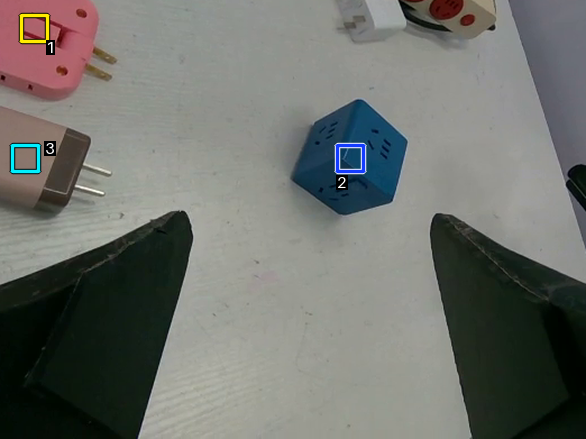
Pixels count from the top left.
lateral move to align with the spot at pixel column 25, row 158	13.9 cm to the left
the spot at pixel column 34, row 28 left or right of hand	Left
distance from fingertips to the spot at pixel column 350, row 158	16.2 cm
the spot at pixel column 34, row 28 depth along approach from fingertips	12.8 cm
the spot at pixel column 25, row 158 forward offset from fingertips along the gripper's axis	5.6 cm
